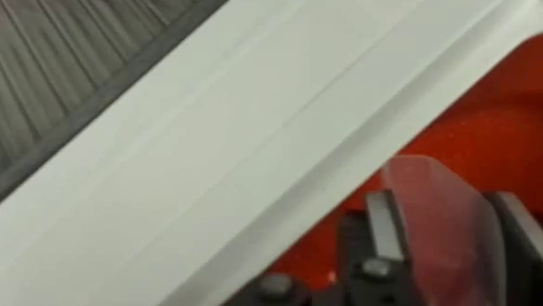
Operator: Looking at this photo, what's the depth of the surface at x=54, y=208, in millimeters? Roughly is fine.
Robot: 194
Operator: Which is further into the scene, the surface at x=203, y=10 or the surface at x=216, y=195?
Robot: surface at x=203, y=10
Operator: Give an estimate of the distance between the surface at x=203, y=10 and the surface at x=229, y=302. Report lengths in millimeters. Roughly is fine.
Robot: 115
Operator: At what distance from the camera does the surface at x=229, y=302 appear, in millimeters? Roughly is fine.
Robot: 117
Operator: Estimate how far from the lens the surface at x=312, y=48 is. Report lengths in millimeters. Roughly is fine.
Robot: 183
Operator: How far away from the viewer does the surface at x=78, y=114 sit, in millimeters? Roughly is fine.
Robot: 211
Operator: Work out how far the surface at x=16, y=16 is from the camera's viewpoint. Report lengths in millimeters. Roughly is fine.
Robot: 259
